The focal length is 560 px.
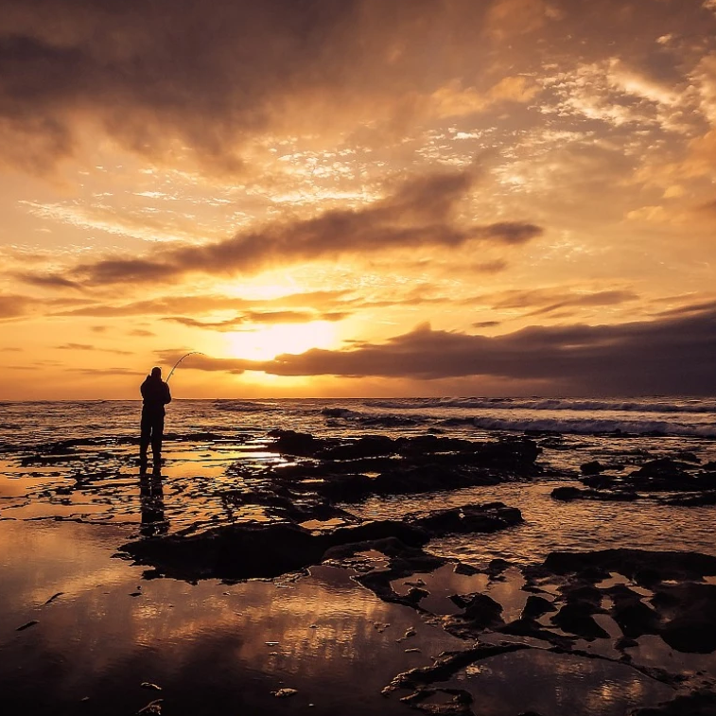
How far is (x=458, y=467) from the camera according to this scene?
1679 cm

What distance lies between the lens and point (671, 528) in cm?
959

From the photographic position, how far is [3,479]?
46.0 ft

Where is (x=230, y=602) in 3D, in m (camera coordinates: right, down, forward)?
(-1.26, 2.42, 5.56)

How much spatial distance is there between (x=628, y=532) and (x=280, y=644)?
681 cm

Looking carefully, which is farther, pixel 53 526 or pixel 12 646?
pixel 53 526

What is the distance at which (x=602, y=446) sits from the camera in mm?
27186

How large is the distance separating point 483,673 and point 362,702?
40.6 inches

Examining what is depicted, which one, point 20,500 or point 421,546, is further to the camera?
point 20,500

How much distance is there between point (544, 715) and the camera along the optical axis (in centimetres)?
362

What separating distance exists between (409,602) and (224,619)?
6.06 ft

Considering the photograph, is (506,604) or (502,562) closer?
(506,604)

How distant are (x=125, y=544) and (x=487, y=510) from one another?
6.38 m

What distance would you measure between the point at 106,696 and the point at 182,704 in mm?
518

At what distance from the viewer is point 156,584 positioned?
5970 millimetres

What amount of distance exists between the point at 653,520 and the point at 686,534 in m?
1.12

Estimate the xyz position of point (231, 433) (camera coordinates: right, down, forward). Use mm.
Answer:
(-7407, 4453, 32936)

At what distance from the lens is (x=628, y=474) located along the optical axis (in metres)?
16.7

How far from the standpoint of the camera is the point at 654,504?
466 inches

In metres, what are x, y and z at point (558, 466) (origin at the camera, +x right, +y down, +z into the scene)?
(6.89, 3.75, 19.35)

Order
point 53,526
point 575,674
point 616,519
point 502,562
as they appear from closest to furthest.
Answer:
point 575,674 < point 502,562 < point 53,526 < point 616,519

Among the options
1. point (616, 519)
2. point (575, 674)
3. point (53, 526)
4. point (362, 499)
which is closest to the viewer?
point (575, 674)

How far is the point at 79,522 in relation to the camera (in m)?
8.94
